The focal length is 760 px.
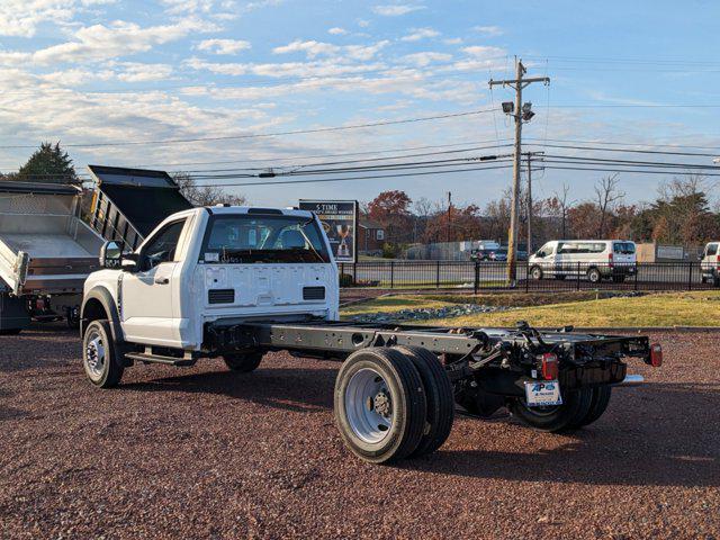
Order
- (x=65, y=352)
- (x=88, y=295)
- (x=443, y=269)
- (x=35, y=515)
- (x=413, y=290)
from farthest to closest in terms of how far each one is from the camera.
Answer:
(x=443, y=269)
(x=413, y=290)
(x=65, y=352)
(x=88, y=295)
(x=35, y=515)

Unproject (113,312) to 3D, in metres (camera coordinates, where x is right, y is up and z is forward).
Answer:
(-3.03, -0.52, 9.33)

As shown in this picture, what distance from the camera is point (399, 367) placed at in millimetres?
5906

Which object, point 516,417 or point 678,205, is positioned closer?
point 516,417

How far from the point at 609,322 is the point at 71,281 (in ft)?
36.1

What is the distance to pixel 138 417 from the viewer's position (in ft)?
25.7

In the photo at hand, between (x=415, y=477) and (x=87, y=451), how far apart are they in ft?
9.44

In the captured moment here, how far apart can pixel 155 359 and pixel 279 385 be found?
1.72m

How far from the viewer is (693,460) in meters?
6.25

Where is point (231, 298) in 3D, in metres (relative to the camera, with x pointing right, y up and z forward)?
(-1.41, -0.31, 8.35)

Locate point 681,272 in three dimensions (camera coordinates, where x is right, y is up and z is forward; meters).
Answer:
(15.21, -0.13, 36.03)

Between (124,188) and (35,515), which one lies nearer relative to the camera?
(35,515)

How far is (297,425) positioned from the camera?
24.5 ft

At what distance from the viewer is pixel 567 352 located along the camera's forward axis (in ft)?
19.4

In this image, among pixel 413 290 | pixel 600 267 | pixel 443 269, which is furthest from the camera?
pixel 443 269

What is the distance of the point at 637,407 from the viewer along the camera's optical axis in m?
8.34

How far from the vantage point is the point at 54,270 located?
15234 millimetres

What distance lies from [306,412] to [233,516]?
3137 millimetres

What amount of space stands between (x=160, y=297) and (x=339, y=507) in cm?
424

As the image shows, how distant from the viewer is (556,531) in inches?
184

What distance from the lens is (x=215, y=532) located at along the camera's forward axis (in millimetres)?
4707

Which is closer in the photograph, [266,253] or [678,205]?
[266,253]

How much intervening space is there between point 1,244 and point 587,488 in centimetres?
1349
